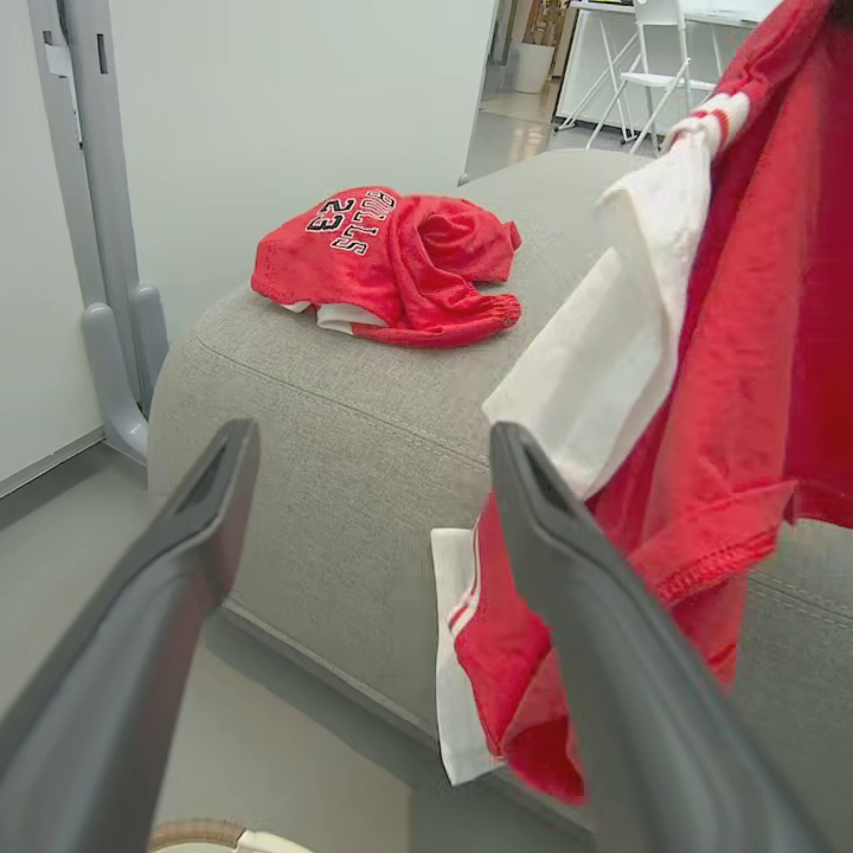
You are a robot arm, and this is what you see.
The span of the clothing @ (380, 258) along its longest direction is 180 millimeters.
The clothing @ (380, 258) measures 101 millimeters across.
